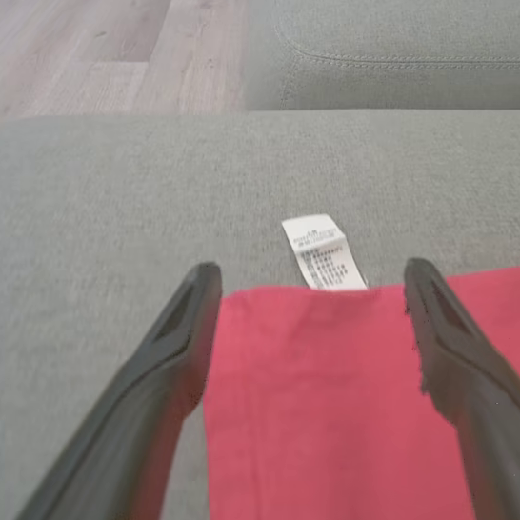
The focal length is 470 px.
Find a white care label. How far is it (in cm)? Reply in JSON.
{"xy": [315, 236], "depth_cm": 23.6}
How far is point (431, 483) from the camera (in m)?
0.16
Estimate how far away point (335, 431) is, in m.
0.17
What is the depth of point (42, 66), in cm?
107.6
